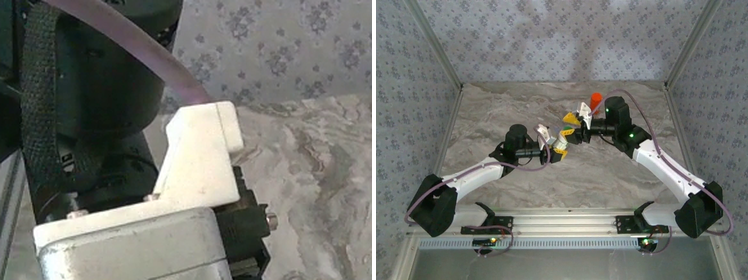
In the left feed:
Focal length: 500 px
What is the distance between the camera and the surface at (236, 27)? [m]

0.714m

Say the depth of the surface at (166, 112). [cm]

76.6cm

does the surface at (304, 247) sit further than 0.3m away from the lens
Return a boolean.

True

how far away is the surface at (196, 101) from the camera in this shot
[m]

0.148m

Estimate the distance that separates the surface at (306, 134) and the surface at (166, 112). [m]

0.223m

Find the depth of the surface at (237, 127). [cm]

14.2cm

